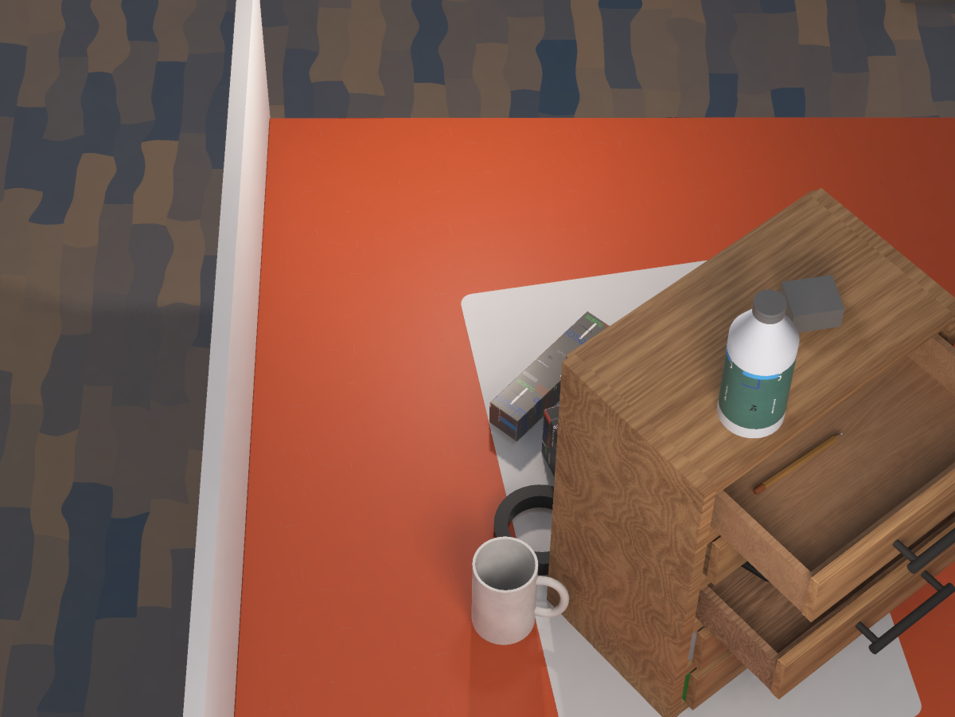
The mug seen at <514, 604> and the pencil seen at <796, 464> sit about 39 centimeters from each other.
The photo places pixel <581, 332> at a depth of 277 centimeters.
Depth comparison of the mug seen at <514, 604> and the bottle seen at <758, 368>: the farther is the mug.
From the viewpoint of this photo, the block seen at <813, 303> is 225 centimeters away.
